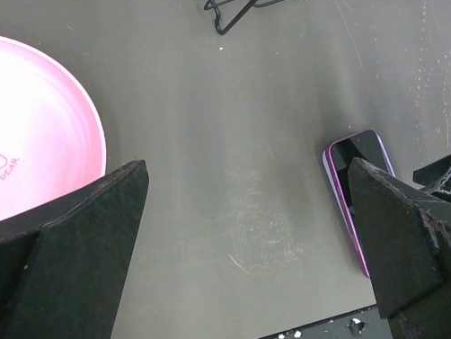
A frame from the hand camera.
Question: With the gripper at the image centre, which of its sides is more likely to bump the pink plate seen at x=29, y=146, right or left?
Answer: Left.

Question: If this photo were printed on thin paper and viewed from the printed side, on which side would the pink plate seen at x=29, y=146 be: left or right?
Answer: Left.

